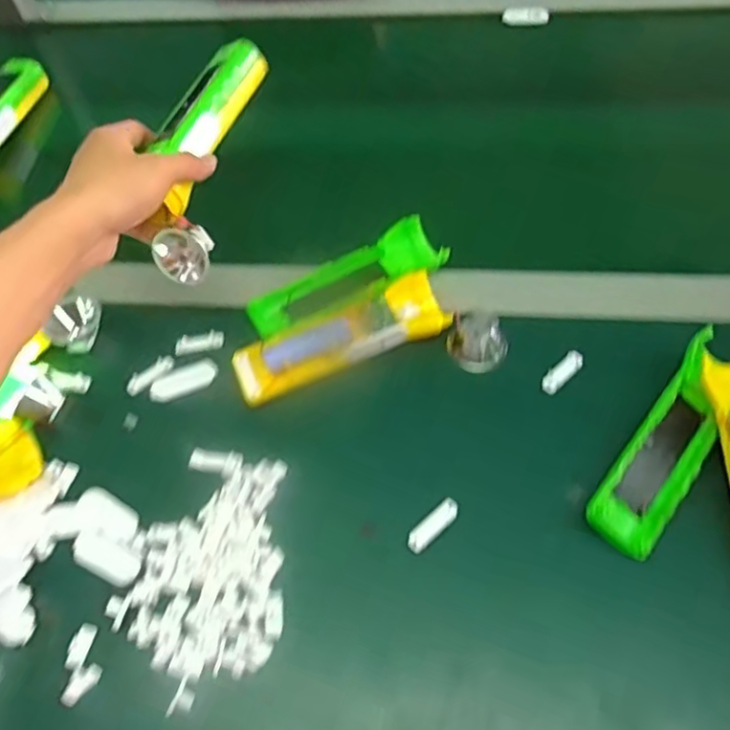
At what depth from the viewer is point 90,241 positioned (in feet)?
1.290

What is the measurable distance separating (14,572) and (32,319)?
167mm

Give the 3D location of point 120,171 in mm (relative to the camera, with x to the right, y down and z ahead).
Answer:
(-157, -124, 407)

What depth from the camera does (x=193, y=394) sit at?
48.5cm

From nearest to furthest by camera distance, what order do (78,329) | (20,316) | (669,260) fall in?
(20,316), (78,329), (669,260)

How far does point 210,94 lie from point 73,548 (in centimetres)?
35.2

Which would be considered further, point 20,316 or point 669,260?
point 669,260

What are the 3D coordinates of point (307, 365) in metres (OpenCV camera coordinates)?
(-0.042, 0.001, 0.465)

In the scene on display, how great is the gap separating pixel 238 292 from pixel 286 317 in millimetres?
69

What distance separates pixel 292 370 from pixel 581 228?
426 millimetres

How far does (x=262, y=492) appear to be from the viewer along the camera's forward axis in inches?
16.85

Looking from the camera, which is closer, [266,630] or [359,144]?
[266,630]

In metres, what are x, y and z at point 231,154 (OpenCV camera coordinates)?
(-0.151, -0.238, 0.717)

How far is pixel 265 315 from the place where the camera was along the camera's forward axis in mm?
509

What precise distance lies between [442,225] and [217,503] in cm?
47.3

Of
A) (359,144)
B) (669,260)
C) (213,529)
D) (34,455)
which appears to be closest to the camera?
(213,529)

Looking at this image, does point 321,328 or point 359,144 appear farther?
point 359,144

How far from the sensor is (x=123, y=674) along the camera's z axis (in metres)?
0.395

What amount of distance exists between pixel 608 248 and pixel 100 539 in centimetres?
58.9

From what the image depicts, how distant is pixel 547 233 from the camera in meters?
0.730

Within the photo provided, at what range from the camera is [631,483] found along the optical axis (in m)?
0.410

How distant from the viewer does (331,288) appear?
1.772 ft

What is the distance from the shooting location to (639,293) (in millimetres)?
500
